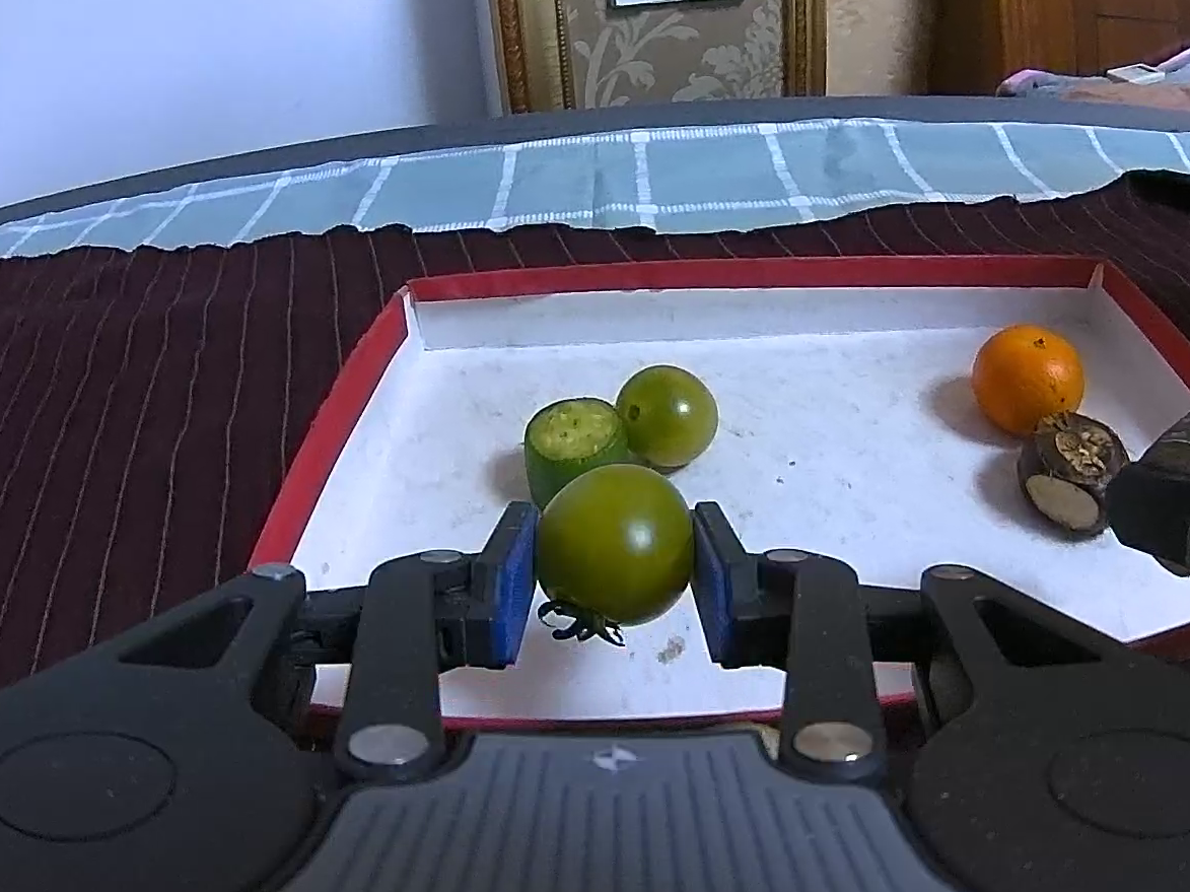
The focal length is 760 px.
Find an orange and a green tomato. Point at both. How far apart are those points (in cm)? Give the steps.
Orange: pixel (1028, 370), depth ≈ 23.7 cm
Green tomato: pixel (668, 412), depth ≈ 24.3 cm
Gap in the image plane ≈ 12.8 cm
Depth gap = 24.3 − 23.7 = 0.6 cm
Distance = √(gap in the image plane² + depth gap²) = √(12.8² + 0.6²) = 12.8 cm
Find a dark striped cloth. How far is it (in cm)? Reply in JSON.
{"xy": [81, 443], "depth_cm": 28.5}
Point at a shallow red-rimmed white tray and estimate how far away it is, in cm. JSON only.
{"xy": [853, 443], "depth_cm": 25.8}
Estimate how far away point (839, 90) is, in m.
0.99
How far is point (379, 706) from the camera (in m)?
0.07
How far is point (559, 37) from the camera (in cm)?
78.1
